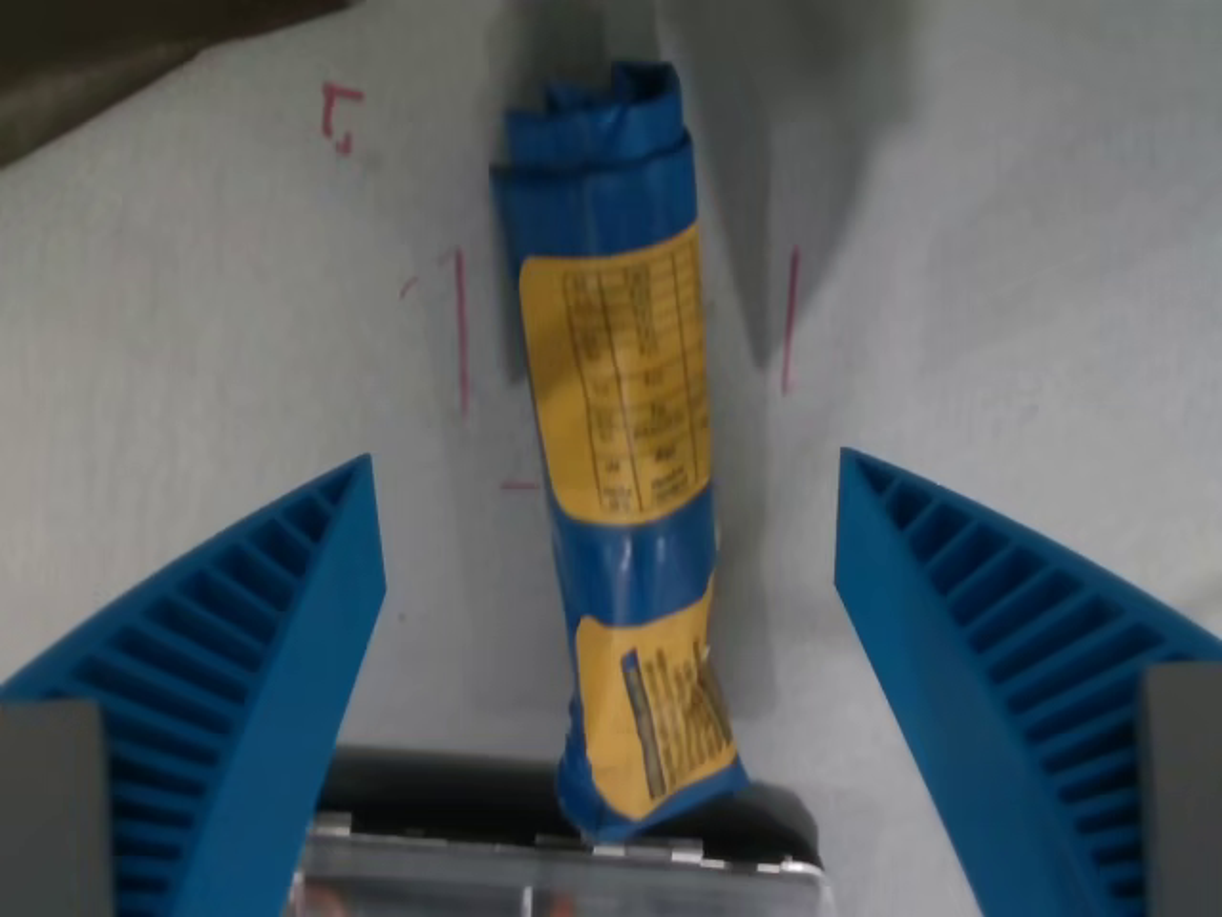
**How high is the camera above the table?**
0.219 meters

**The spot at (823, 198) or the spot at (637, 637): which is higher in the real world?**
The spot at (637, 637)

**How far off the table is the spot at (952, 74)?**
0.000 meters

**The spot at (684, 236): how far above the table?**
0.031 meters

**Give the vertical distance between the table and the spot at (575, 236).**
0.034 meters

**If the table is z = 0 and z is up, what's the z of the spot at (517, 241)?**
0.025 meters

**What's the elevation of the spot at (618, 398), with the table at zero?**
0.035 meters

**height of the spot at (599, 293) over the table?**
0.035 meters

